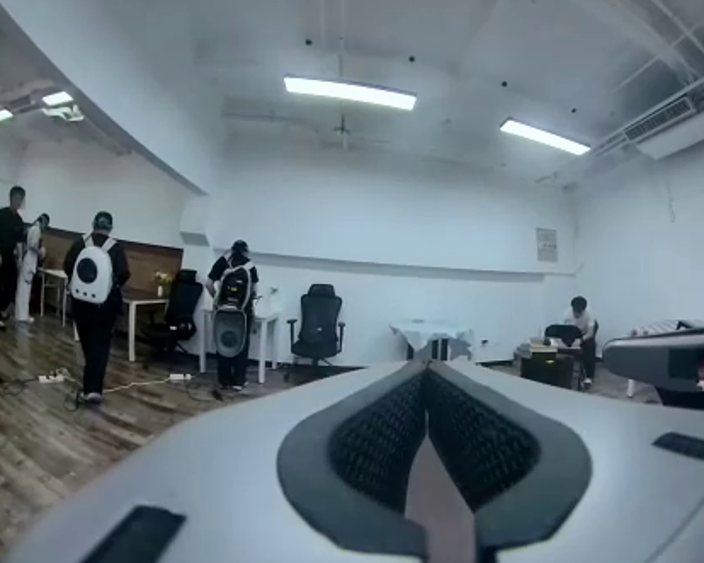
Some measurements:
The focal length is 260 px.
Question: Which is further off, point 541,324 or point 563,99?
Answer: point 541,324

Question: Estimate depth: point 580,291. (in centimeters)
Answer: 335

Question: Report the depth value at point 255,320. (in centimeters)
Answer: 323

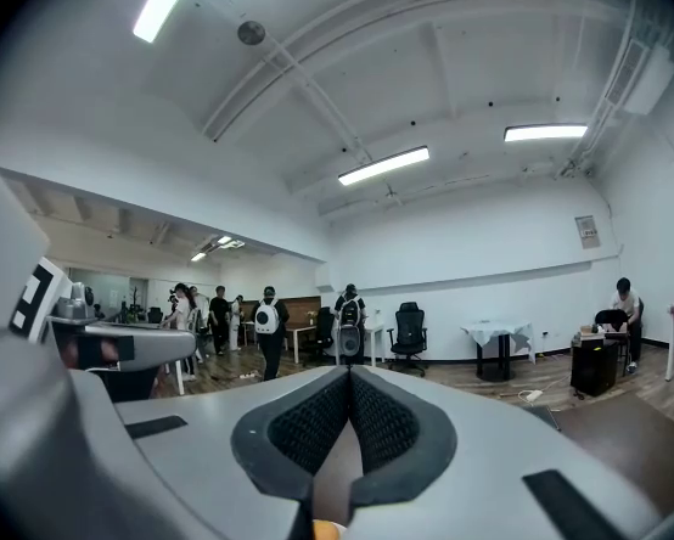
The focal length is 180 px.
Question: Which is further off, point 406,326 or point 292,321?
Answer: point 292,321

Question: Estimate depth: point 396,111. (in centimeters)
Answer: 196

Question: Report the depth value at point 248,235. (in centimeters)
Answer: 263

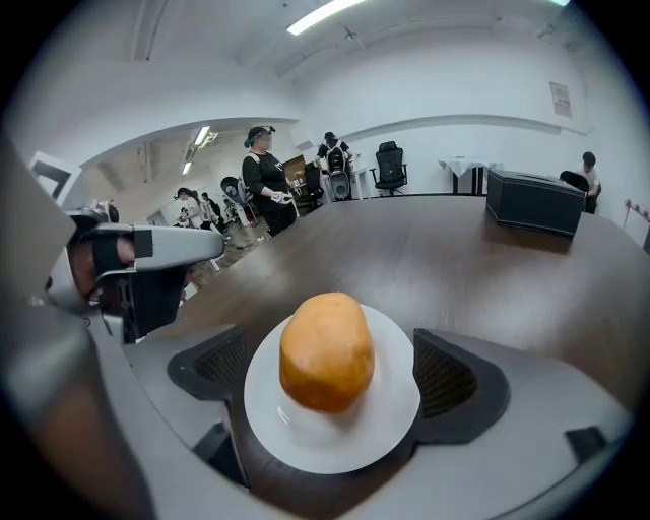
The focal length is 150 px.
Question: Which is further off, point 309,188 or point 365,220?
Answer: point 309,188

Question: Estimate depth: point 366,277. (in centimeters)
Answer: 22

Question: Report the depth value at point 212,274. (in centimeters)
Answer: 240

